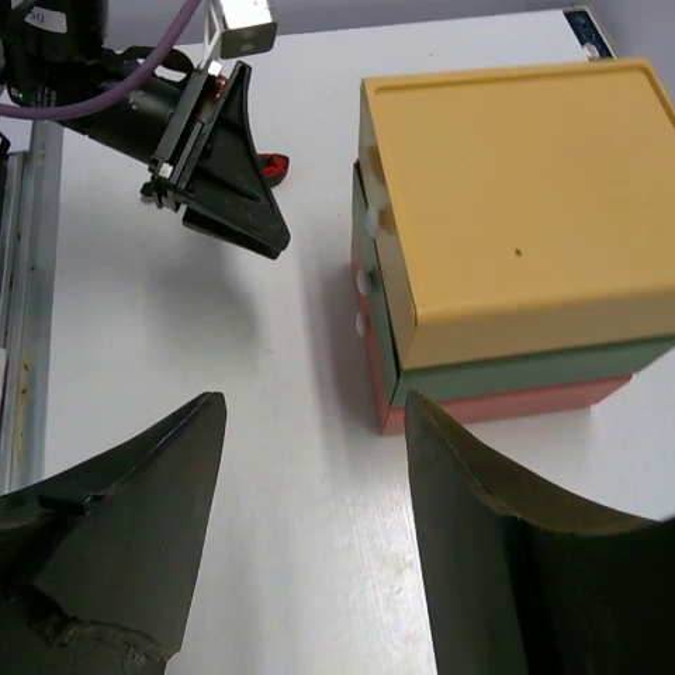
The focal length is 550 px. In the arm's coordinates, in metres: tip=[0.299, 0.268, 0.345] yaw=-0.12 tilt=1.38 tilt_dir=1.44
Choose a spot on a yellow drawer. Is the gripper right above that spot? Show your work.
Yellow drawer: pixel (551, 214)
Spot straight below the gripper: (313, 558)
Offset right in the picture ≈ 0.133 m
Offset up in the picture ≈ 0.160 m
Picture right, in the arm's axes = (cos(yaw), sin(yaw)) = (cos(-0.12), sin(-0.12)) = (0.993, -0.120)
Picture up, in the arm's axes = (-sin(yaw), cos(yaw)) = (0.120, 0.993)
Move = offset right · picture right + offset up · picture up = 0.133 · (0.993, -0.120) + 0.160 · (0.120, 0.993) = (0.151, 0.143) m
New position = tip + move = (0.299, 0.268) + (0.151, 0.143) = (0.450, 0.411) m
Distance to move = √(0.151² + 0.143²) = 0.208 m
Lined up (within 0.02 m)? 0.208 ≥ 0.02, so no
